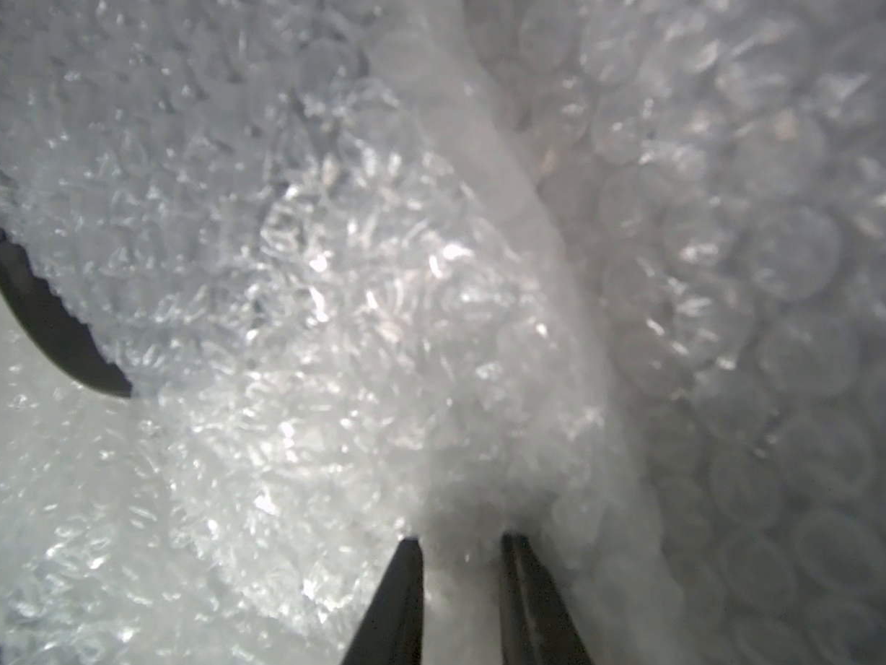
Prompt: In which lateral direction, left or right, does the bubble wrap @ (621, 200) sit relative to the gripper?
Response: right

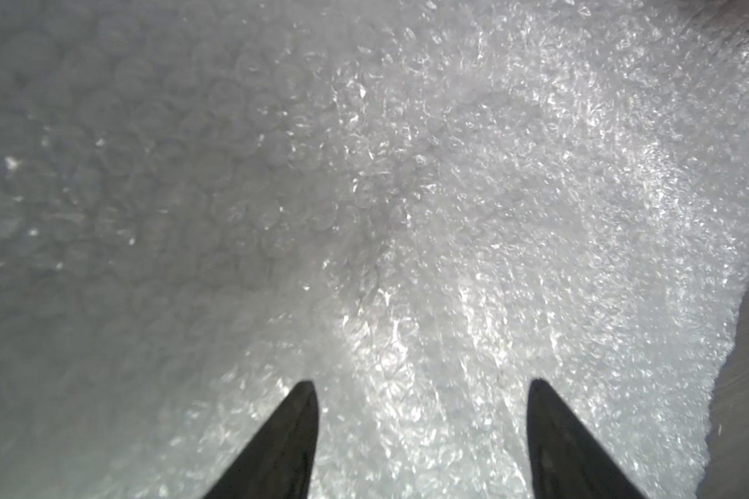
Prompt: In which lateral direction, left or right, does the bubble wrap @ (381, 137) sit relative to the gripper?
Response: left

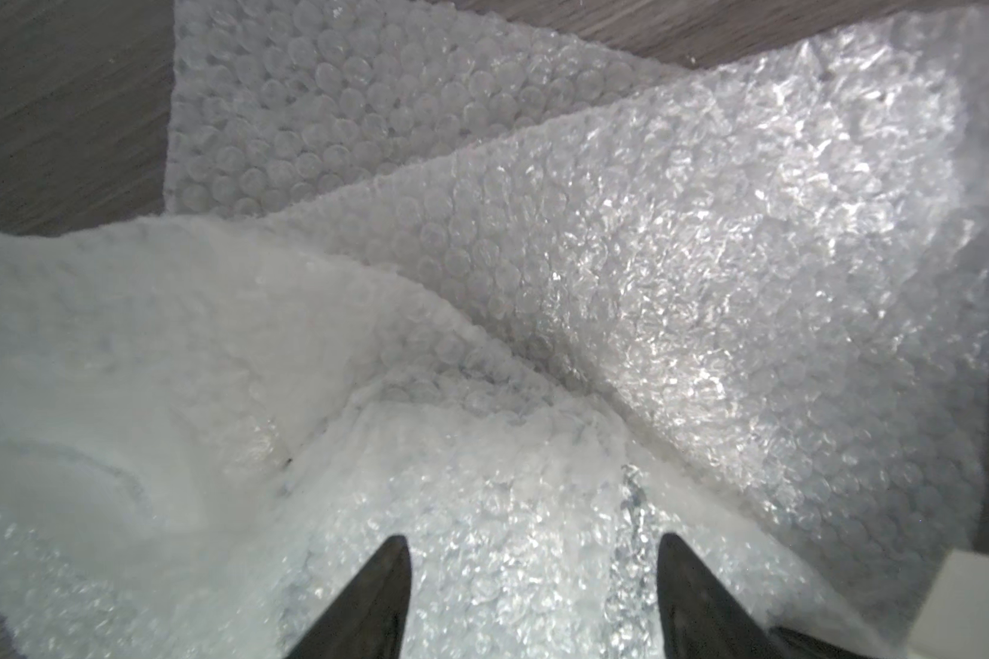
Prompt: In which lateral direction, left or right, does the bubble wrap @ (712, 257) sit relative to the gripper?
Response: right

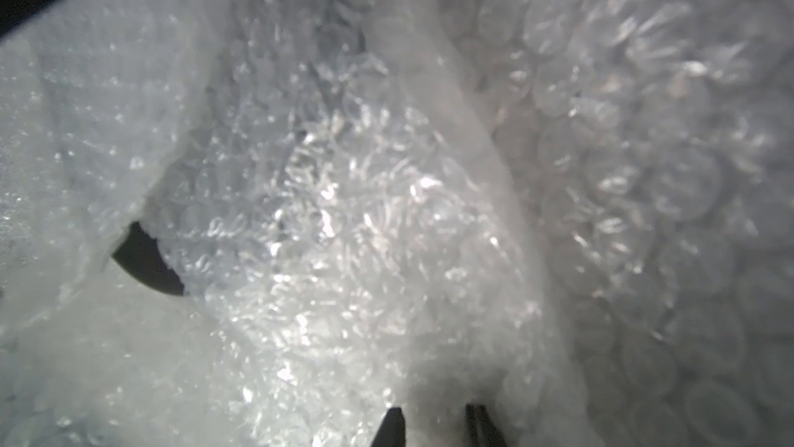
Prompt: In which lateral direction, left or right, does the bubble wrap @ (569, 155) sit relative to the gripper?
Response: right

